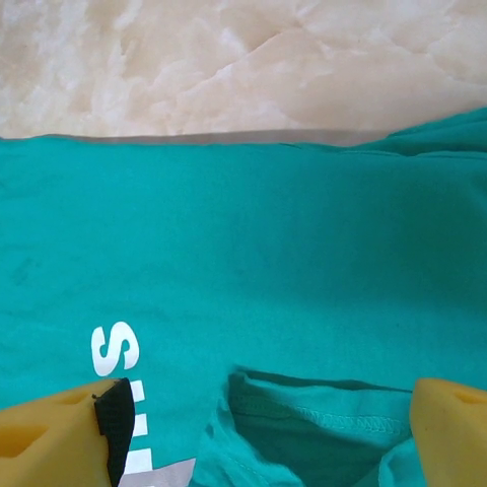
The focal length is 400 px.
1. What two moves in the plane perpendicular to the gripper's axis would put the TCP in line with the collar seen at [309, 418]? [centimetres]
1.7 centimetres to the right / 6.6 centimetres down
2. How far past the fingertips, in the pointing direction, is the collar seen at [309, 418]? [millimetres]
about 51 millimetres
